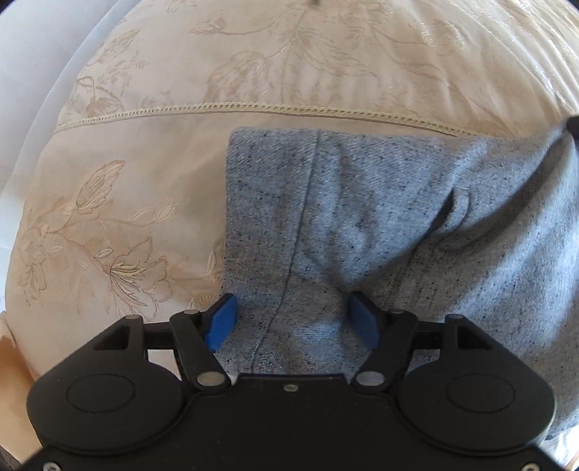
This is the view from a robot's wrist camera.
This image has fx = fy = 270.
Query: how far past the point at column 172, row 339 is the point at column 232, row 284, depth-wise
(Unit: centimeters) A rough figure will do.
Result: About 5 centimeters
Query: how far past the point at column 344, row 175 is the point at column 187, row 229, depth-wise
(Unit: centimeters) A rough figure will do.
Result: About 4 centimeters
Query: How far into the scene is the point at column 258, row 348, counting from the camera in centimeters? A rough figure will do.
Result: About 13 centimeters
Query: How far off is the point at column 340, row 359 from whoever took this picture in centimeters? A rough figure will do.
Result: About 12 centimeters
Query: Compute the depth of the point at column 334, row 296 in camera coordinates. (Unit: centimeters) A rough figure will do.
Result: About 13 centimeters
